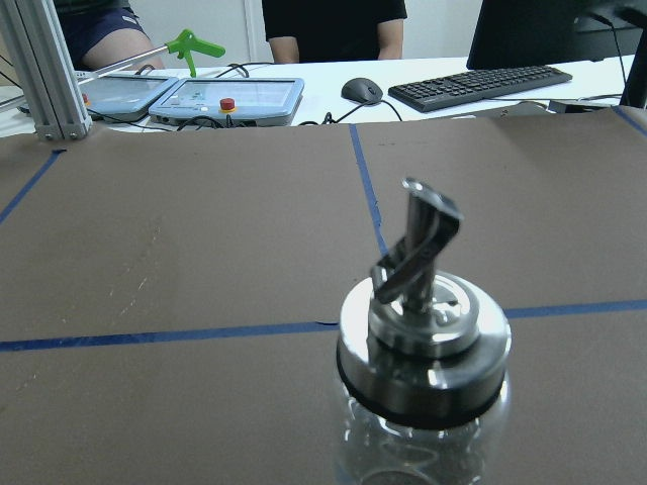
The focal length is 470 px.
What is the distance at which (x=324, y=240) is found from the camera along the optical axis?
1.494ft

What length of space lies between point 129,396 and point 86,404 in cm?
2.8

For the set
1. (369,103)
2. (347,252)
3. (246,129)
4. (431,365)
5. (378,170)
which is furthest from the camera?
(369,103)

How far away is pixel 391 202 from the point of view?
0.51 metres

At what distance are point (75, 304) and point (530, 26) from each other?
757 millimetres

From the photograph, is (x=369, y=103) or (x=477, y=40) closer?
(x=477, y=40)

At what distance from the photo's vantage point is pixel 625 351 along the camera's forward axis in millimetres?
341

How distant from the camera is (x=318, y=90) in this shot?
3.612 ft

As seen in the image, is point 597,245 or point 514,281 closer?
point 514,281

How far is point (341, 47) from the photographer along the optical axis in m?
1.51

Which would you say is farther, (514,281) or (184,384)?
(514,281)

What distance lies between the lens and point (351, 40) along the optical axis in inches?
59.01

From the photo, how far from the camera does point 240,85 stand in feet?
3.52

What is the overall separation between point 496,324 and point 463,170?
0.46 meters

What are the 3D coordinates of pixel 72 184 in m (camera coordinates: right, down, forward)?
(-0.299, -0.067, 0.553)

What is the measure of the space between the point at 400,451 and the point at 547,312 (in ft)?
0.93

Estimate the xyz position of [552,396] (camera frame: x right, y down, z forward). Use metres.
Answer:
(0.152, 0.104, 0.311)

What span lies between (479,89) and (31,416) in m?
1.02

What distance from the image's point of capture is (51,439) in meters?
0.29

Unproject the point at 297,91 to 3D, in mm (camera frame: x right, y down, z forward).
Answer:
(-59, -327, 1022)

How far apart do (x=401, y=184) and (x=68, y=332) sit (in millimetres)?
367

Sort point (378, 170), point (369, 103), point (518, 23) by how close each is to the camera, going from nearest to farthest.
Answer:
1. point (378, 170)
2. point (518, 23)
3. point (369, 103)

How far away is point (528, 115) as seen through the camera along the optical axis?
70.6 cm
